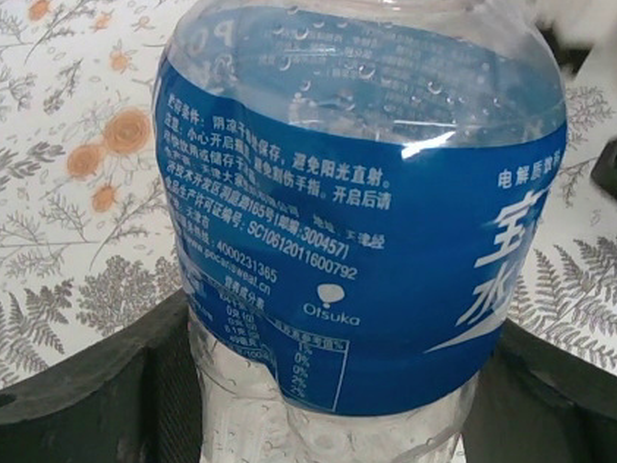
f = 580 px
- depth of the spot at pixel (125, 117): 46 cm.
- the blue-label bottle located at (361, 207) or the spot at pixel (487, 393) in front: The blue-label bottle located at (361, 207).
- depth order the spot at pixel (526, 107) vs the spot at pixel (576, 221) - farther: The spot at pixel (576, 221).
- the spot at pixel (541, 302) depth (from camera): 36 cm.
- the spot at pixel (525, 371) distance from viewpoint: 9 cm.
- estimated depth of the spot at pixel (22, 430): 6 cm.
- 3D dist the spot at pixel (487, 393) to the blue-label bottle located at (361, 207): 5 cm.
